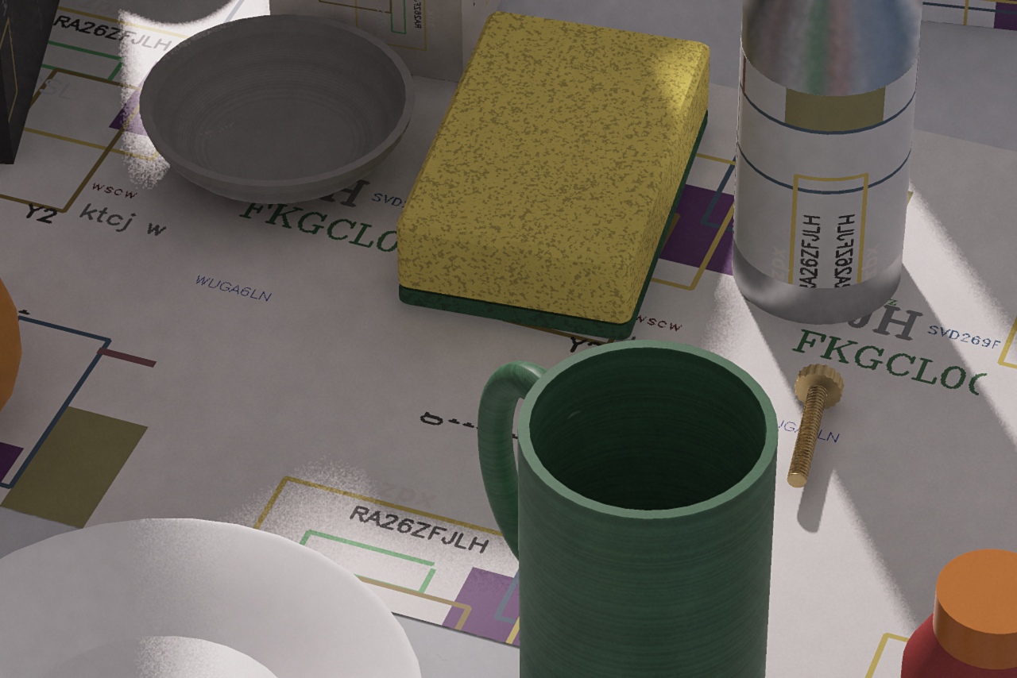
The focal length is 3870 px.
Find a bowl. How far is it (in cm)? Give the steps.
Pixel: (277, 107)
Edge pixels: (139, 109), (412, 109)
Apparent size = 412 - 139 = 273 px
Physical size ≈ 8.7 cm
Distance from the camera = focal length · physical size / apparent size = 3870 · 8.7 / 273 = 123.3 cm
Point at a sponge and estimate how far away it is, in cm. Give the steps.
Pixel: (554, 175)
Edge pixels: (428, 151), (681, 195)
Apparent size = √((681 - 428)² + (195 - 151)²) = 257 px
Physical size ≈ 8.3 cm
Distance from the camera = focal length · physical size / apparent size = 3870 · 8.3 / 257 = 125.0 cm
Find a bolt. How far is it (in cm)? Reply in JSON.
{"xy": [815, 398], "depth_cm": 115.3}
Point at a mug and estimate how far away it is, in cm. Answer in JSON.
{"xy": [630, 561], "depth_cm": 98.4}
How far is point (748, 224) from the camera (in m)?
1.182
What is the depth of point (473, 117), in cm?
121.8
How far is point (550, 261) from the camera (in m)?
1.172
